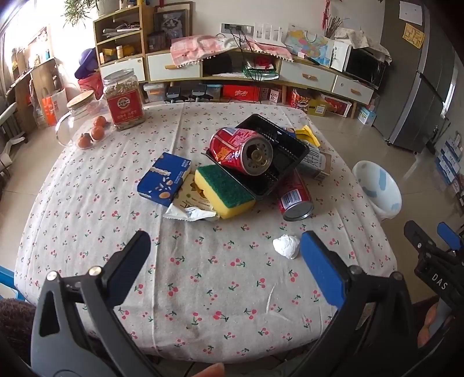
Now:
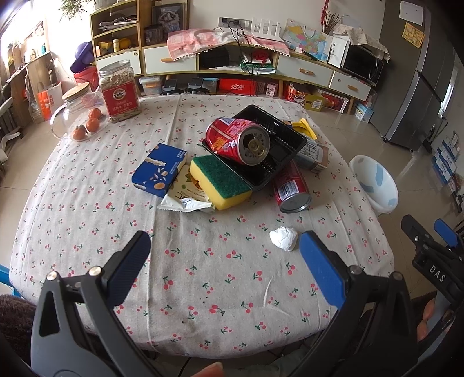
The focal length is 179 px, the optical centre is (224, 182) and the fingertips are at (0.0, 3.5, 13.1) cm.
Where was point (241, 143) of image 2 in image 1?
[245, 153]
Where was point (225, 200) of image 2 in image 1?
[229, 209]
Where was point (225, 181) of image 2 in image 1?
[229, 191]
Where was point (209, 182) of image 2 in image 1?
[213, 191]
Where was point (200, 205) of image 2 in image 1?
[204, 214]
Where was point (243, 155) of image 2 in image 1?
[247, 165]
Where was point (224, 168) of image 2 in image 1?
[228, 178]
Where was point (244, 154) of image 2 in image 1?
[247, 164]
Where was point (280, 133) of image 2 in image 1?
[283, 142]
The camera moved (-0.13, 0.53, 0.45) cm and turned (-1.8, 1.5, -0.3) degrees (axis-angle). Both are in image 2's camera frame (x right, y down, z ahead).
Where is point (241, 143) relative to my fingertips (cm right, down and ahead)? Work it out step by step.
In image 1: (245, 153)
Lens distortion: small
Corrected for the turn = (245, 153) rotated by (1.8, -1.5, 0.3) degrees = (241, 147)
Shift in y = 147 - 143 = 4 px, too small to triangulate
Depth ≈ 19.8 cm
Right of the camera = (x - centre x) * depth / focal length = (241 - 224) * 19.8 / 179 = 1.9 cm
Down from the camera = (y - centre y) * depth / focal length = (143 - 182) * 19.8 / 179 = -4.3 cm
Offset = (right, down, depth) - fingertips = (1.9, -4.3, 19.8) - (0.0, 3.5, 13.1) = (1.9, -7.8, 6.7) cm
Between the fingers? no
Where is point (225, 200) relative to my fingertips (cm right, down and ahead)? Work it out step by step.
In image 1: (229, 209)
Lens distortion: small
Corrected for the turn = (229, 209) rotated by (1.8, -1.5, 0.3) degrees = (224, 203)
Shift in y = 203 - 200 = 3 px, too small to triangulate
Depth ≈ 22.9 cm
Right of the camera = (x - centre x) * depth / focal length = (225 - 224) * 22.9 / 179 = 0.1 cm
Down from the camera = (y - centre y) * depth / focal length = (200 - 182) * 22.9 / 179 = 2.3 cm
Offset = (right, down, depth) - fingertips = (0.1, 2.3, 22.9) - (0.0, 3.5, 13.1) = (0.1, -1.2, 9.8) cm
Between the fingers? no
